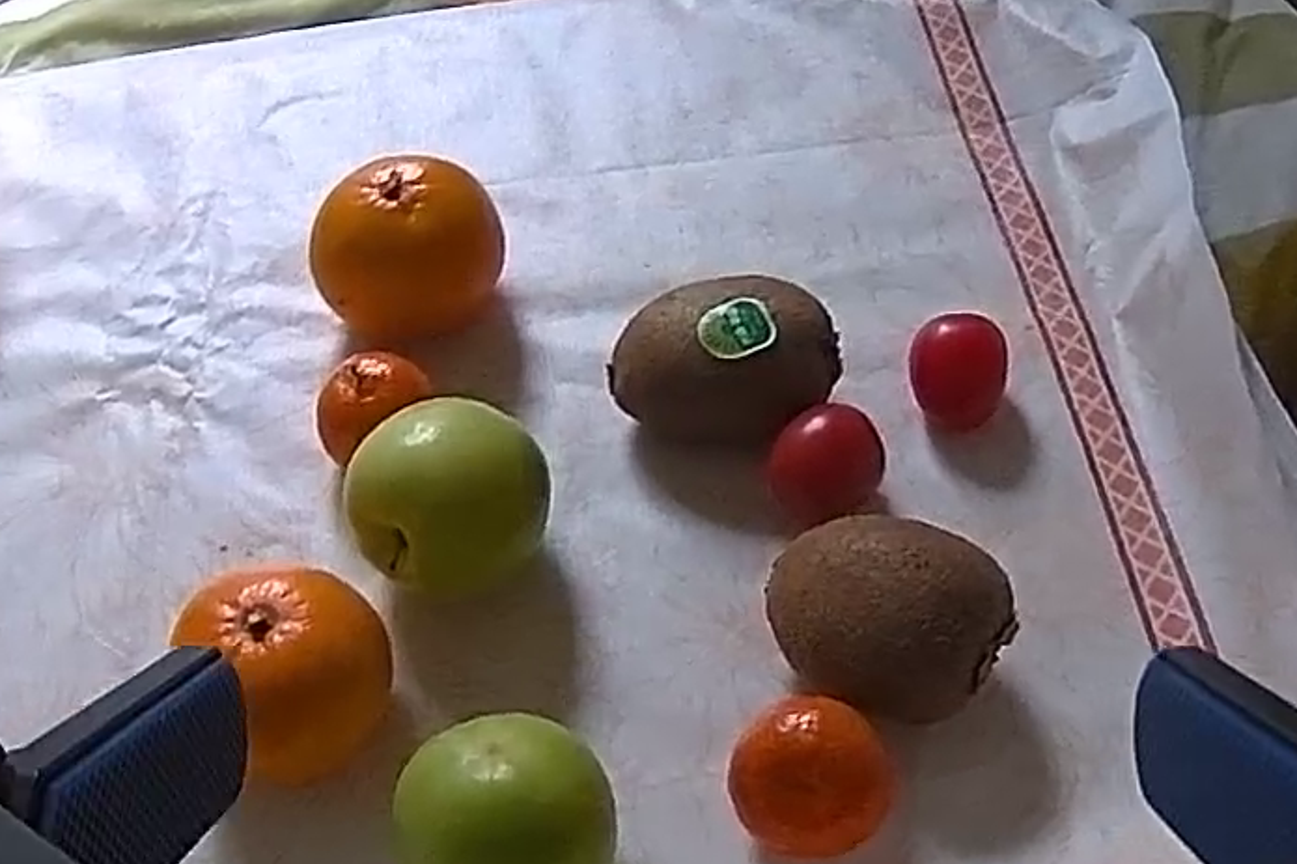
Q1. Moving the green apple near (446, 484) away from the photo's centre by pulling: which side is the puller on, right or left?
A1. Left.

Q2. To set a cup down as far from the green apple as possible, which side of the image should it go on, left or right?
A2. Right.

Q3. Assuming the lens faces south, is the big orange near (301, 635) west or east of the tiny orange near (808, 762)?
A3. East.

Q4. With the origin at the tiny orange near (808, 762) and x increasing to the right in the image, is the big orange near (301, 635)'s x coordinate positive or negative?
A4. Negative.

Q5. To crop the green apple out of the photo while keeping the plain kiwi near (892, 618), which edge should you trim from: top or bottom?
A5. Top.

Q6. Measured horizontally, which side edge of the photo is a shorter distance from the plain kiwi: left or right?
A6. Right.

